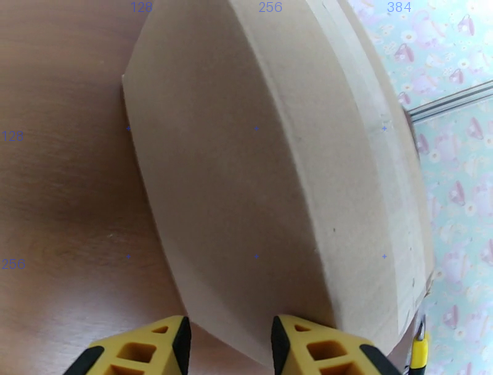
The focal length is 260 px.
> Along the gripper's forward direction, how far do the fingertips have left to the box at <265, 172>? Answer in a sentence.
Only counting the approach direction, the box at <265, 172> is forward of the fingertip plane by 2.1 cm.
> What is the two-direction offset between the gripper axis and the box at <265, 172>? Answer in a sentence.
Aligning the claw with the box at <265, 172> in the gripper's own frame takes 0.8 cm to the right and 5.2 cm up.
